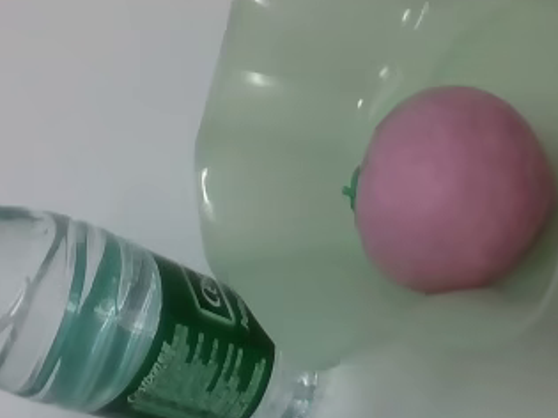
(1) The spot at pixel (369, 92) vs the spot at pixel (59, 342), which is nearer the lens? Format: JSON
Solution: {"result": "spot at pixel (59, 342)"}
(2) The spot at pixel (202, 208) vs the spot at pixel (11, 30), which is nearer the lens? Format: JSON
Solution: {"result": "spot at pixel (202, 208)"}
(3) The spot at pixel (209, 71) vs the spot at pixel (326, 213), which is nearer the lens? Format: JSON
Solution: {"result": "spot at pixel (326, 213)"}
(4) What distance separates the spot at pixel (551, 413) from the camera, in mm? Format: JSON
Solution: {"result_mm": 325}
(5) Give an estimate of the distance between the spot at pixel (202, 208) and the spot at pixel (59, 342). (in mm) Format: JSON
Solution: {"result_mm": 89}
